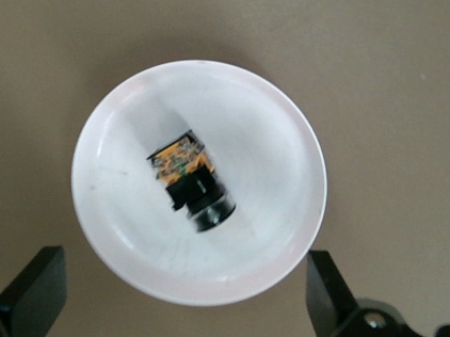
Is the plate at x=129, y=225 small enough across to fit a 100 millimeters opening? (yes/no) no
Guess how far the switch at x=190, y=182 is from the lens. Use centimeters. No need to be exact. approx. 28 centimeters
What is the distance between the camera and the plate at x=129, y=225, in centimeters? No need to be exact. approx. 31 centimeters
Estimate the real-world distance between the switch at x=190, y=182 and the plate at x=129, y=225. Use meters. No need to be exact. approx. 0.07 meters
